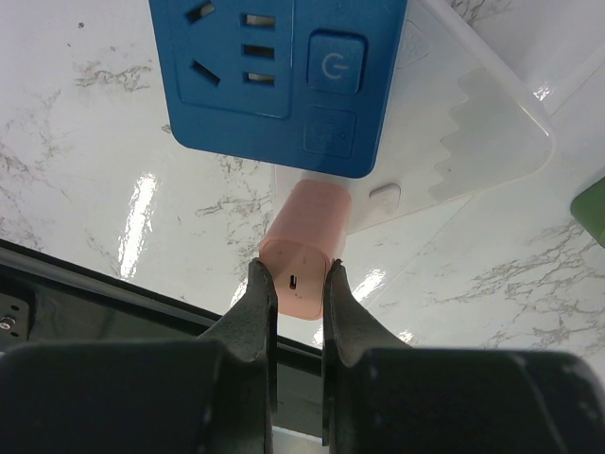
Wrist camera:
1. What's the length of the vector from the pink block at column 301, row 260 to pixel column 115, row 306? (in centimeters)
~22.9 cm
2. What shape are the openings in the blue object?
Narrow rectangular slots
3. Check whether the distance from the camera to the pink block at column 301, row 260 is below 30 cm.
Yes
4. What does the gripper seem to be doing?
It seems to be gripping or reaching for the pink object next to the blue power socket.
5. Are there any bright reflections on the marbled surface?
Yes, several bright patches of light reflect off its glossy surface.
